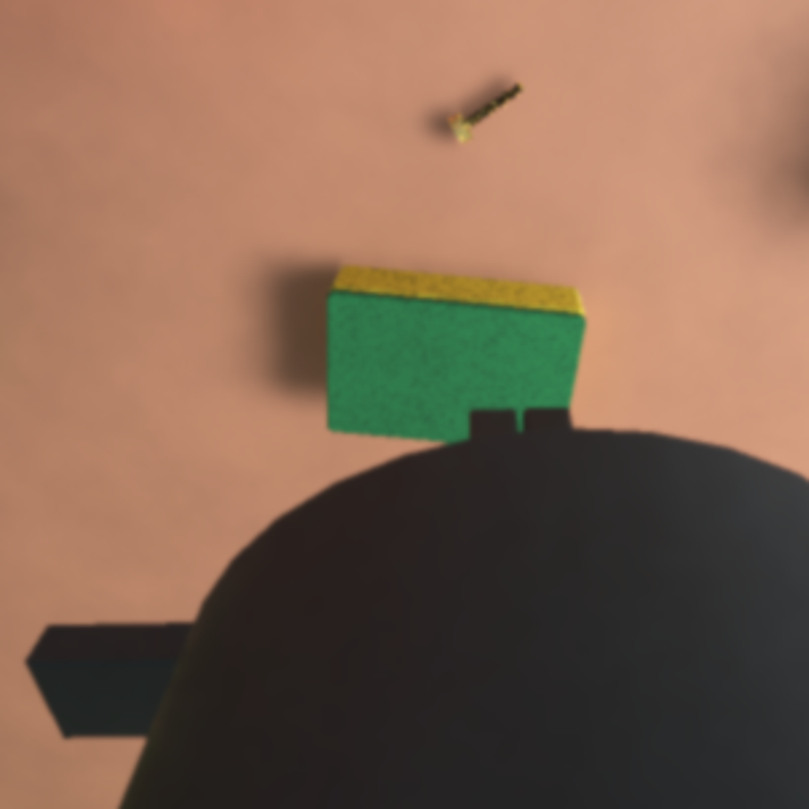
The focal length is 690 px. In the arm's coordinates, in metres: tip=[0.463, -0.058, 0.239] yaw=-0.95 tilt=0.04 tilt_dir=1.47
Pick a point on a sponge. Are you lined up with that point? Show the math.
Sponge: pixel (446, 349)
Going straight down, the gripper lands at: (501, 169)
Offset right in the picture ≈ -0.025 m
Offset up in the picture ≈ -0.072 m
Picture right, in the arm's axes = (cos(yaw), sin(yaw)) = (cos(-0.95), sin(-0.95)) = (0.582, -0.813)
Picture up, in the arm's axes = (-sin(yaw), cos(yaw)) = (0.813, 0.582)
Move = offset right × picture right + offset up × picture up = -0.025 × (0.582, -0.813) + (-0.072) × (0.813, 0.582) = (-0.073, -0.022) m
Target = tip + move = (0.463, -0.058) + (-0.073, -0.022) = (0.390, -0.080) m
Length of the move = √((-0.073)² + (-0.022)²) = 0.076 m
Lined up (within 0.02 m)? 0.076 ≥ 0.02, so no
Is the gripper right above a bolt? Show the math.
Bolt: pixel (480, 113)
Going straight down, the gripper lands at: (501, 169)
Offset right in the picture ≈ -0.009 m
Offset up in the picture ≈ 0.025 m
Picture right, in the arm's axes = (cos(yaw), sin(yaw)) = (cos(-0.95), sin(-0.95)) = (0.582, -0.813)
Picture up, in the arm's axes = (-sin(yaw), cos(yaw)) = (0.813, 0.582)
Move = offset right × picture right + offset up × picture up = -0.009 × (0.582, -0.813) + 0.025 × (0.813, 0.582) = (0.015, 0.022) m
Target = tip + move = (0.463, -0.058) + (0.015, 0.022) = (0.478, -0.036) m
Length of the move = √(0.015² + 0.022²) = 0.027 m
Lined up (within 0.02 m)? 0.027 ≥ 0.02, so no
